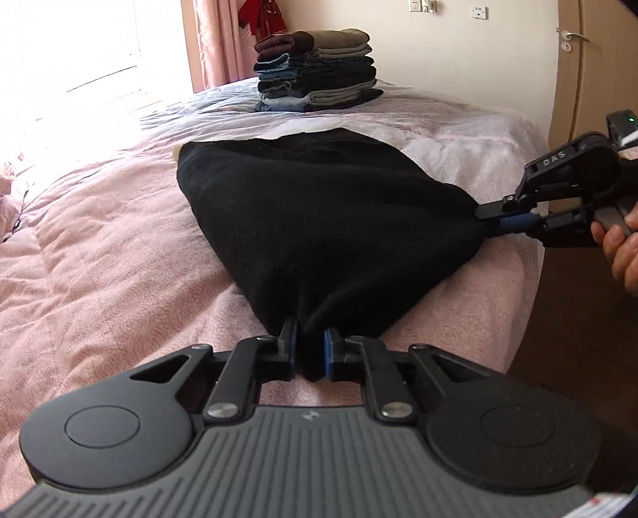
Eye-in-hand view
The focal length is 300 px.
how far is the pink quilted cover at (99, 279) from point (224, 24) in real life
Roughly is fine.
About 199 cm.
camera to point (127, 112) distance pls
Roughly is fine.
About 181 cm.
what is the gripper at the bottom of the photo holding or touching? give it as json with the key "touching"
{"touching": "black fabric"}
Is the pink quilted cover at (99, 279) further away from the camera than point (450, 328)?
Yes.
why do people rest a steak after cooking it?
resting lets the juices settle so less of them run out when you cut it.
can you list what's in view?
there's a bed with a pink cover, a black piece of fabric, a stack of folded clothes, a pink curtain, something red hanging up, a door, wall sockets, two grippers and part of a hand.
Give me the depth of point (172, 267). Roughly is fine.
About 22 cm.
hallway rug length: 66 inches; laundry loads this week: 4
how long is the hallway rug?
66 inches
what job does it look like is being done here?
it looks like laundry is being folded on a bed using grippers.
